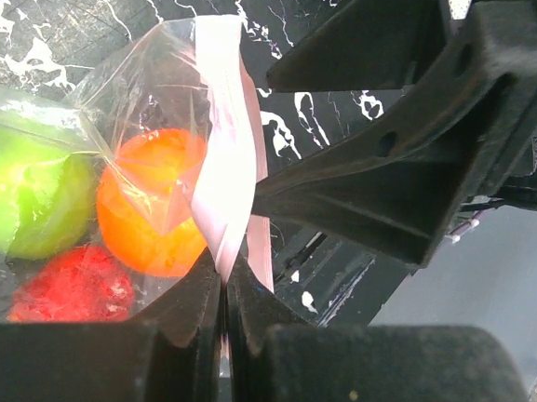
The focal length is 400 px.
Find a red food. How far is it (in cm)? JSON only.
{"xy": [78, 290], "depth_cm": 22.0}
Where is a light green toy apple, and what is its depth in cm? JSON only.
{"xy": [15, 183], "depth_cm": 19.5}
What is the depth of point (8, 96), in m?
0.252
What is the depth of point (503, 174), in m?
0.110
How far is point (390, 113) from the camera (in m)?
0.125
